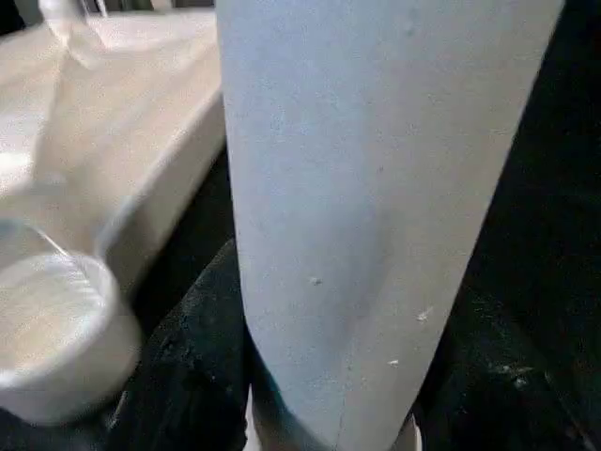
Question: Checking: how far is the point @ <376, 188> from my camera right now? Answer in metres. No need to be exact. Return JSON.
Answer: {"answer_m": 0.05}

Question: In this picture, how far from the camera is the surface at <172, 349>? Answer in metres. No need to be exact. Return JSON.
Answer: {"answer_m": 0.06}

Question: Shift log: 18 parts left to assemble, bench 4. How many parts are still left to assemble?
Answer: There are 18 parts left to assemble.

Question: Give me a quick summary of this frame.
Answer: A big pale tapered object fills the middle of the view, with black material on either side and blurry off-white pieces, one of them round, on the left.

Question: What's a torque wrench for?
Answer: It tightens a fastener to a set torque.

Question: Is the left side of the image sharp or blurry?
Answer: It's blurry, with the off-white pieces there looking smeared.

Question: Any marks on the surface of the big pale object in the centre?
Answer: A few small light specks

